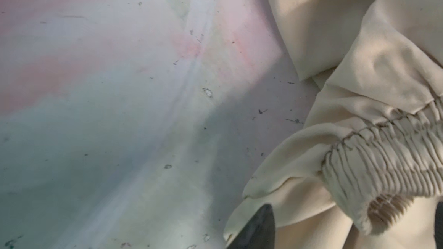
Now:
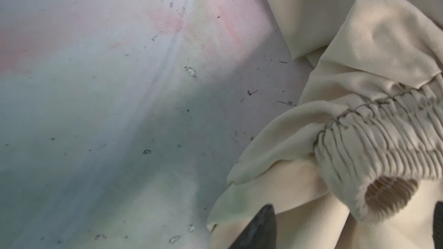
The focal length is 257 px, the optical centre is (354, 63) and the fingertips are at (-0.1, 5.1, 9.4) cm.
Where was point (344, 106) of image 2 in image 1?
[348, 129]
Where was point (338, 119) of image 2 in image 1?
[343, 141]
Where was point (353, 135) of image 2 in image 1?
[357, 156]
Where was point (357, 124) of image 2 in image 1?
[360, 146]
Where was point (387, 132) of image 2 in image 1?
[387, 153]
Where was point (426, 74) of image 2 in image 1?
[420, 101]
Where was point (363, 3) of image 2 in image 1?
[365, 37]
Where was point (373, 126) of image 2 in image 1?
[374, 148]
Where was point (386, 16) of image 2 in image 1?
[385, 48]
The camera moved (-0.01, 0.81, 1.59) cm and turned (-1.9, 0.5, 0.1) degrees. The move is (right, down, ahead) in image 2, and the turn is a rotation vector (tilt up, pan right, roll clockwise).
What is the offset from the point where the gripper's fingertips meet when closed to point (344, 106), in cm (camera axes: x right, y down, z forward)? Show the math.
Same point in image 1: (348, 129)
Lens distortion: small, but non-square pixels can throw off triangulation
Depth by eye ≈ 12.1 cm
Right of the camera = (x - centre x) · depth / focal length = (344 - 354) · 12.1 / 257 = -0.5 cm
Down from the camera = (y - centre y) · depth / focal length = (106 - 63) · 12.1 / 257 = 2.0 cm
Offset = (right, down, depth) - fingertips = (-0.5, 2.0, 12.1) - (-0.1, 5.1, 9.4) = (-0.4, -3.1, 2.7) cm
If I closed now, would that point be between the fingertips? no
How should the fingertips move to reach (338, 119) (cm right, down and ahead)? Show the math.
Same point in image 1: (343, 141)
Lens distortion: small, but non-square pixels can throw off triangulation
Depth by eye ≈ 11.9 cm
Right of the camera ≈ -0.7 cm
Down from the camera ≈ 2.4 cm
Offset = (right, down, depth) - fingertips = (-0.7, 2.4, 11.9) - (-0.1, 5.1, 9.4) = (-0.6, -2.7, 2.5) cm
If I closed now, would that point be between the fingertips? no
